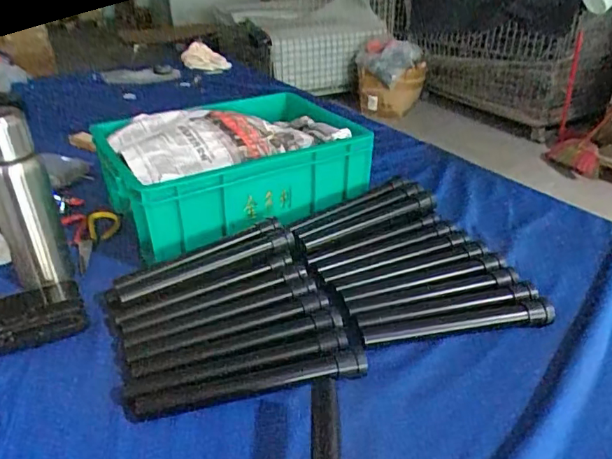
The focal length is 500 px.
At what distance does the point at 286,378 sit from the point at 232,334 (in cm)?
9.2

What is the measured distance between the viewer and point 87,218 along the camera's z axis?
32.33 inches

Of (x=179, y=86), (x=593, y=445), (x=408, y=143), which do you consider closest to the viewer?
(x=593, y=445)

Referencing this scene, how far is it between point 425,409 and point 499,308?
0.612 ft

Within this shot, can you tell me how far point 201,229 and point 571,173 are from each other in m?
2.298

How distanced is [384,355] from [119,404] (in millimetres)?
295

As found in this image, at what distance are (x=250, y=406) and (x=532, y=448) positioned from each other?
0.928 feet

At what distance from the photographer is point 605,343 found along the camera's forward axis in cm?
57.8

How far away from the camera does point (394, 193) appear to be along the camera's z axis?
81.0cm

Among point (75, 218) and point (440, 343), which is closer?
point (440, 343)

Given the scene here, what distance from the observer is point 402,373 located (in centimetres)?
55.4

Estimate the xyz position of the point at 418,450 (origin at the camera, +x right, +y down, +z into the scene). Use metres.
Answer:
(0.109, 0.215, 0.477)

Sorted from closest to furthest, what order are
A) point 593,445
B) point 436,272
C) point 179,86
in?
point 593,445 → point 436,272 → point 179,86

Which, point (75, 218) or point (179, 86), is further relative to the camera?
point (179, 86)

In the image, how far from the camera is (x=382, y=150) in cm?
104.5

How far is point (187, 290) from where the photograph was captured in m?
0.646

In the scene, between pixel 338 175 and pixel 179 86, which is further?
pixel 179 86

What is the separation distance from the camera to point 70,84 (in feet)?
4.749

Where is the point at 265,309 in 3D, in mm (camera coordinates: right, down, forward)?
(-51, 101, 625)

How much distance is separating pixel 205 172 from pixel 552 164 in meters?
2.283

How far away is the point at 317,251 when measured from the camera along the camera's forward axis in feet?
2.354

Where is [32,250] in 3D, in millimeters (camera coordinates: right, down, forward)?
(-357, 28, 659)

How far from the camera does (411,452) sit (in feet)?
1.557
